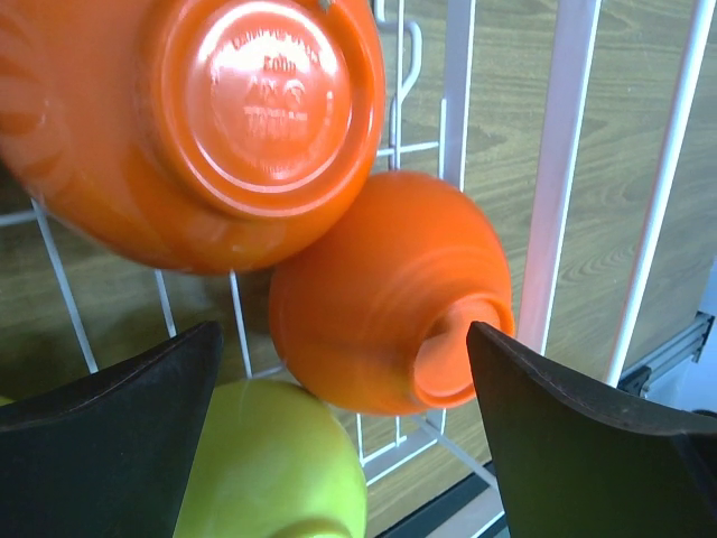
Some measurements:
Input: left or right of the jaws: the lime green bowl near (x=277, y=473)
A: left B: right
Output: A
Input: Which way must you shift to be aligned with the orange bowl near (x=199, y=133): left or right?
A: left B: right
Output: A
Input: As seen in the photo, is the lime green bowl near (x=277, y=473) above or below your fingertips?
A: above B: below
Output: B
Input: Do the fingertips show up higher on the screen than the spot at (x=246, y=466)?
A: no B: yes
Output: B
